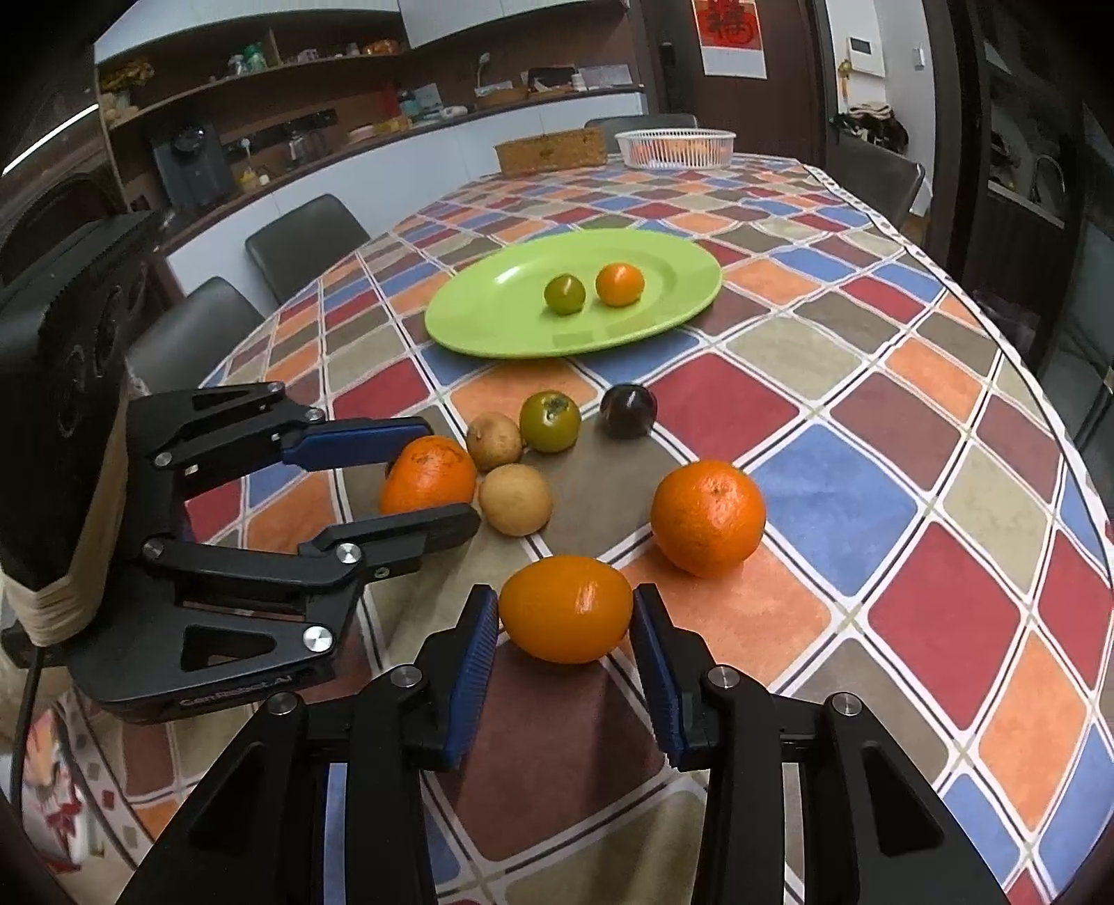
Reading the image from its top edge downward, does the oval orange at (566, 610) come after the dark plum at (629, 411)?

yes

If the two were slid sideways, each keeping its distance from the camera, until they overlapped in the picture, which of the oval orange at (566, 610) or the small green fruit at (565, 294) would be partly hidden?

the small green fruit

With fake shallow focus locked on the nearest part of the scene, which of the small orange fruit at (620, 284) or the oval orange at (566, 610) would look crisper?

the oval orange

